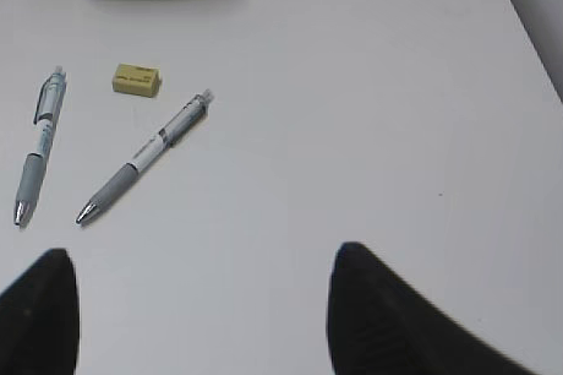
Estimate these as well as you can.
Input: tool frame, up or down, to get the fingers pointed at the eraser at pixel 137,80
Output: Down
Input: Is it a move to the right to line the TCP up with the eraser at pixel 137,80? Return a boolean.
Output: False
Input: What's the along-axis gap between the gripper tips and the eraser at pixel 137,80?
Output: 0.350 m
